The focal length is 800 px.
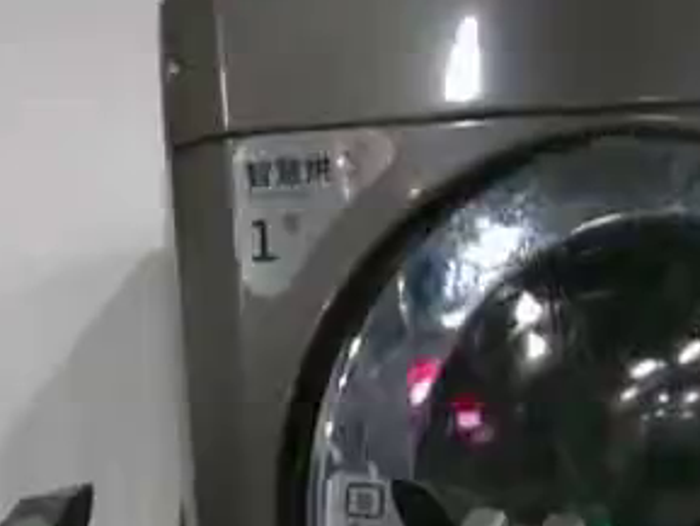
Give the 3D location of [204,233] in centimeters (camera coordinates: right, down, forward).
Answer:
(-11.3, -2.2, 60.7)

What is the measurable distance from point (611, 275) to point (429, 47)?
233 millimetres

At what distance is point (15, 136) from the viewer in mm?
1396

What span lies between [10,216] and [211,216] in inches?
35.55

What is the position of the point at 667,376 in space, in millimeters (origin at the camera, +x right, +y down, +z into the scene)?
(252, 94, 694)

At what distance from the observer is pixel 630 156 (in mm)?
671

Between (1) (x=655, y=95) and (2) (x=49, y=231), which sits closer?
(1) (x=655, y=95)

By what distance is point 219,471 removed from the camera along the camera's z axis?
1.944ft

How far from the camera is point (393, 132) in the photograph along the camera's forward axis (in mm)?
635

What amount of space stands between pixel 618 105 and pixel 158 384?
914mm

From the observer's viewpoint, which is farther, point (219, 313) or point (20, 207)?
point (20, 207)

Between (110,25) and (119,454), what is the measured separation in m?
0.80

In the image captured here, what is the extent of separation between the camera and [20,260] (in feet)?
4.41

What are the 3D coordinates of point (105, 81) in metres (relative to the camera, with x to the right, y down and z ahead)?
(-0.457, -0.339, 1.457)

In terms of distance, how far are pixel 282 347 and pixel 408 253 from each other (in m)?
0.12

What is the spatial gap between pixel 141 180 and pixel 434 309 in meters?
0.94

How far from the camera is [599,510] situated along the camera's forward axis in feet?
2.18

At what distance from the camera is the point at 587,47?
683 mm

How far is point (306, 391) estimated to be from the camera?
593 mm

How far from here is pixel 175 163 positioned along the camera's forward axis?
628mm

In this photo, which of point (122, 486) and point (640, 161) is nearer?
point (640, 161)
